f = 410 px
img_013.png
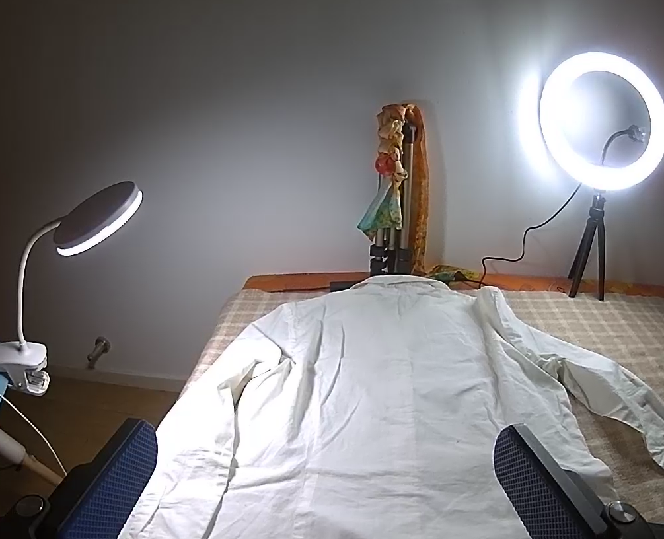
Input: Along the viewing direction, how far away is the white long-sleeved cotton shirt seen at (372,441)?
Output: 16.8 inches
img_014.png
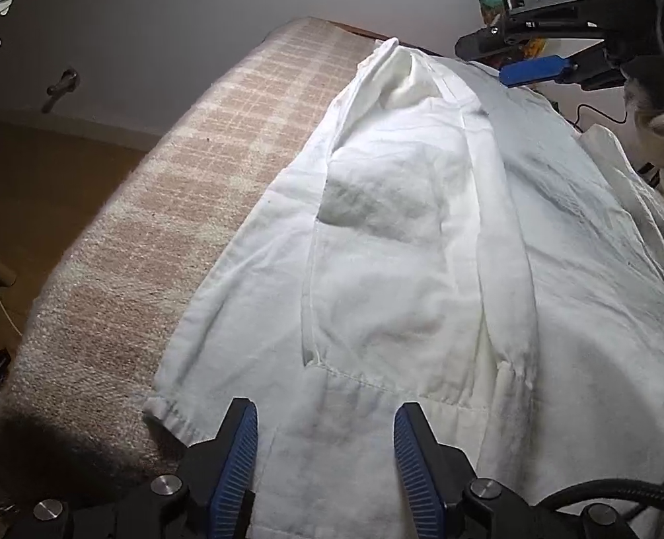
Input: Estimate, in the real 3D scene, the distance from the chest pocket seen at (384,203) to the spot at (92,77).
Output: 30.5 inches
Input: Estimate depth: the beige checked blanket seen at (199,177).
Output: 7.8 inches
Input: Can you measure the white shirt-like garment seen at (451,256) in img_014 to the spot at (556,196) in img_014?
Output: 7.3 inches
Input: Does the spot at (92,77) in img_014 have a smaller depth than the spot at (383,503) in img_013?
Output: nope
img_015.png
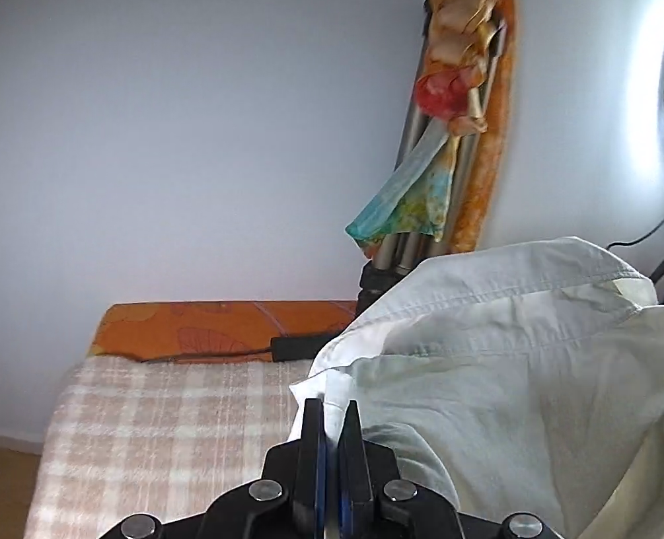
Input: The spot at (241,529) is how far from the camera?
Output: 2.3 inches
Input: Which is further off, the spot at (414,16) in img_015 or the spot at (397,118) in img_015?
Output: the spot at (397,118) in img_015
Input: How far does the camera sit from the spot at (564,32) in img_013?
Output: 23.1 inches
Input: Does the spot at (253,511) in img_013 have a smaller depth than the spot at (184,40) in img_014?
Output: yep
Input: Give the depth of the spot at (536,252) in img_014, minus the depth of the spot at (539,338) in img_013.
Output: -14.1 inches
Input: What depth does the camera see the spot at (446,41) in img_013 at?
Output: 24.8 inches
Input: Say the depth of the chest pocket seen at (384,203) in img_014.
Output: 7.8 inches
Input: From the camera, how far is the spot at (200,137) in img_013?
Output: 29.1 inches
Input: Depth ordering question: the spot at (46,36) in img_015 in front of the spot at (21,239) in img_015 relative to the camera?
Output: yep
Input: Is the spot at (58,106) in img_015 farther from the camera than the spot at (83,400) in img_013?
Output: nope
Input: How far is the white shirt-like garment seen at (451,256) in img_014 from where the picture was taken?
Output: 7.3 inches
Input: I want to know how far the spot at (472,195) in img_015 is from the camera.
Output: 13.1 inches
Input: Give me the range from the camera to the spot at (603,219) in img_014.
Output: 12.2 inches
